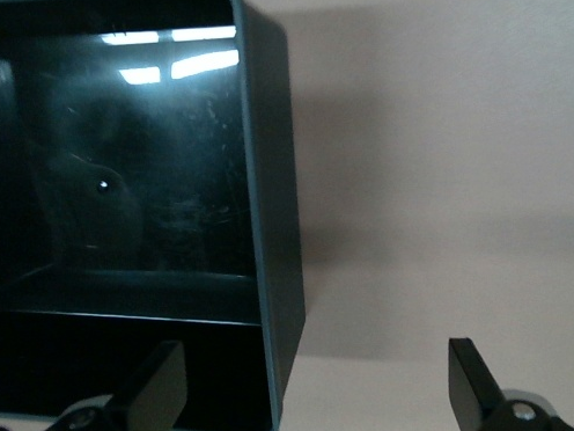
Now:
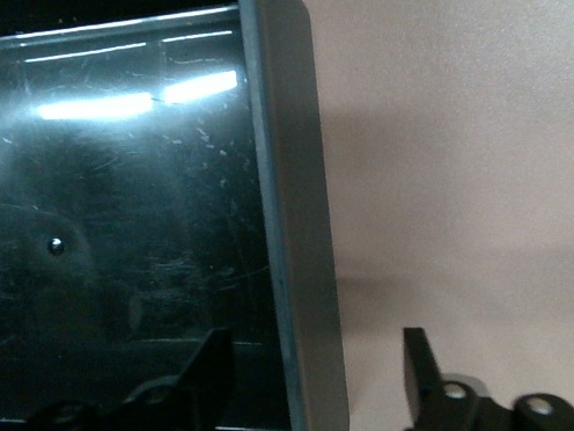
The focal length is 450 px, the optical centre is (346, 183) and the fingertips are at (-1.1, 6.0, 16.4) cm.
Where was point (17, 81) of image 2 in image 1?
[81, 67]
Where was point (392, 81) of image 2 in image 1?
[343, 81]
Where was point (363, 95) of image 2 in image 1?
[323, 89]
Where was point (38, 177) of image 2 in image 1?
[92, 138]
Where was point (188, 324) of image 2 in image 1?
[194, 247]
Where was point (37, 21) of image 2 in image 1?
[97, 25]
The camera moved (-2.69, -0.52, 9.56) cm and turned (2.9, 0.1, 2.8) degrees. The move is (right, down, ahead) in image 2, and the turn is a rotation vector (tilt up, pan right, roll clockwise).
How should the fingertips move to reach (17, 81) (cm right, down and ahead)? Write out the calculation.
In image 1: (81, 67)
Lens distortion: small
Without the rotation = (81, 67) rotated by (-2.9, -0.1, -2.8) degrees = (78, 104)
Parallax in x = 78 − 17 = 61 px
Pixels from centre = 78 − 346 = -268 px
Depth = (focal length × move right − pixels from centre × move ahead) / parallax = (450 × (-2.69) − (-268) × 9.56) / 61 = (-1210.5 − (-2562.08)) / 61 = 1351.58 / 61 = 22.2 cm
Right of the camera ≈ -16.5 cm
Down from the camera ≈ -5.1 cm
From the fingertips = (right, down, depth) − fingertips = (-16.5, -5.1, 22.2) − (-1.1, 6.0, 16.4) = (-15.4, -11.1, 5.8) cm
Is that point where the fingertips would close? no
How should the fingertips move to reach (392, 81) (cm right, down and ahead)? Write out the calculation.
In image 1: (343, 81)
Lens distortion: small
Without the rotation = (343, 81) rotated by (-2.9, -0.1, -2.8) degrees = (338, 105)
Parallax in x = 338 − 392 = -54 px
Pixels from centre = 338 − 346 = -8 px
Depth = (focal length × move right − pixels from centre × move ahead) / parallax = (450 × (-2.69) − (-8) × 9.56) / (-54) = (-1210.5 − (-76.48)) / (-54) = -1134.02 / (-54) = 21.0 cm
Right of the camera = (x − centre x) × depth / focal length = (392 − 346) × 21.0 / 450 = 2.1 cm
Down from the camera = (y − centre y) × depth / focal length = (81 − 183) × 21.0 / 450 = -4.8 cm
From the fingertips = (right, down, depth) − fingertips = (2.1, -4.8, 21.0) − (-1.1, 6.0, 16.4) = (3.2, -10.8, 4.6) cm
Is that point where the fingertips would close? no
